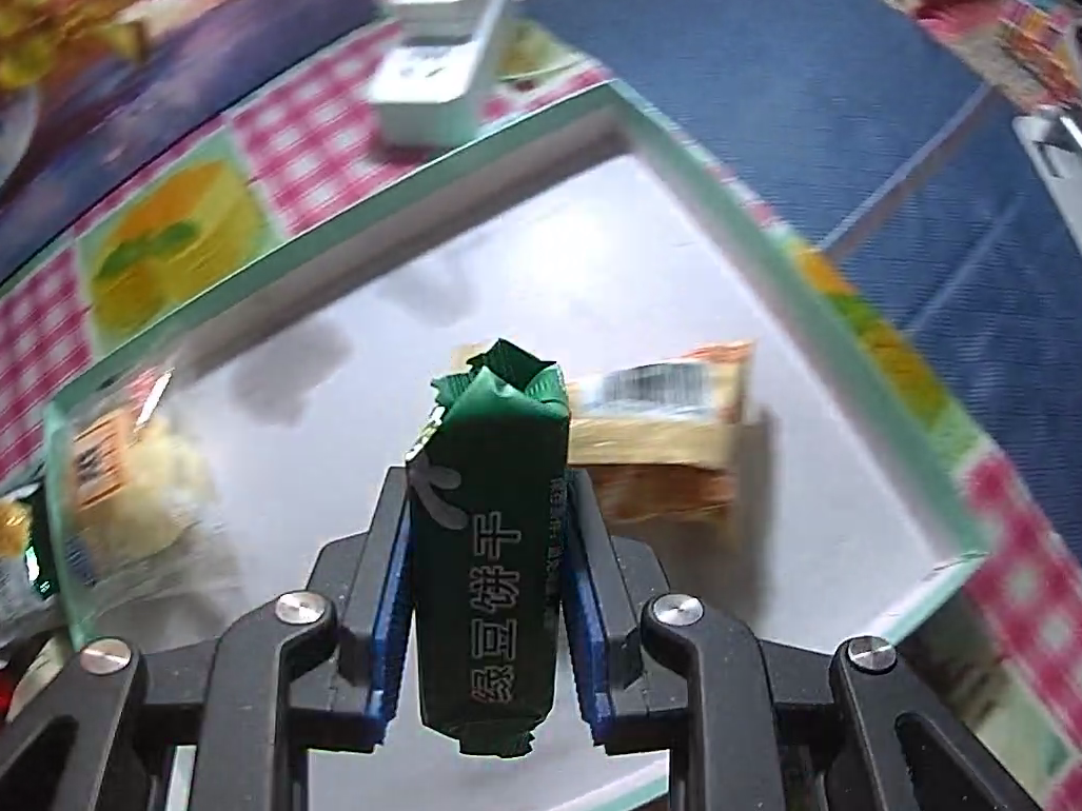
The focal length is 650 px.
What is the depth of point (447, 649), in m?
0.10
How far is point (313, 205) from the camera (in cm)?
30.1
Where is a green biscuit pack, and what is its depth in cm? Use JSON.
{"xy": [492, 555], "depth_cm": 9.7}
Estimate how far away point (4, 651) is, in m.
0.21
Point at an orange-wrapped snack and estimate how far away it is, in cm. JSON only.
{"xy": [664, 444], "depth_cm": 17.3}
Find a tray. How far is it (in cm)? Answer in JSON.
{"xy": [690, 197], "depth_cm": 24.6}
